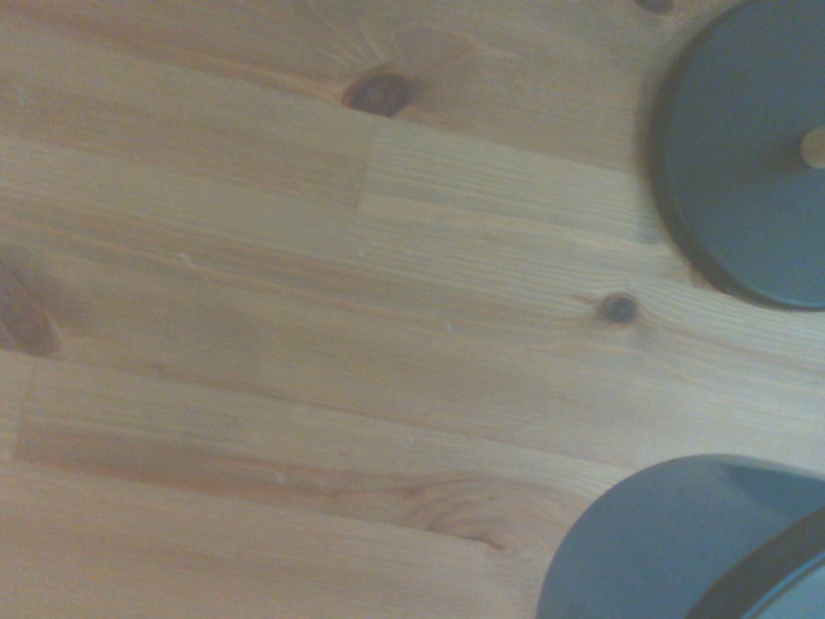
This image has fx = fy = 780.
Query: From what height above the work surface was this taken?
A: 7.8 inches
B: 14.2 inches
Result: B: 14.2 inches
